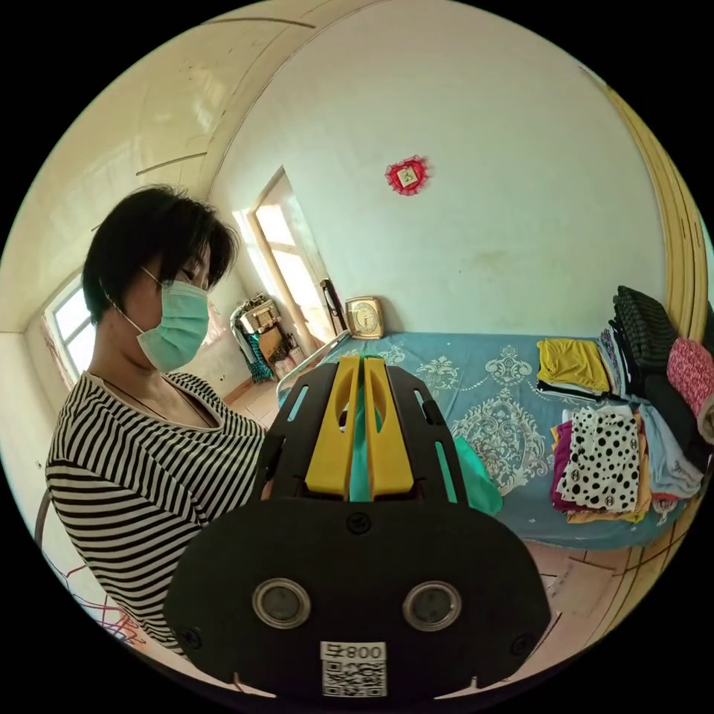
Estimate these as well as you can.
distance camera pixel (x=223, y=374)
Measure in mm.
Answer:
3837 millimeters.
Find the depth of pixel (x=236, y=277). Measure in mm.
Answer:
3778 millimeters.
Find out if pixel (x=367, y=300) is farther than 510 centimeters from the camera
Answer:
No.
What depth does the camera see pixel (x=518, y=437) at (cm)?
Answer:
78.2 centimeters.
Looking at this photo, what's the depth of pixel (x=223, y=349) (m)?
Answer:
3.789 meters.
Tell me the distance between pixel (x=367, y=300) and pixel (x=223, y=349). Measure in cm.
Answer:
337.0 centimeters.
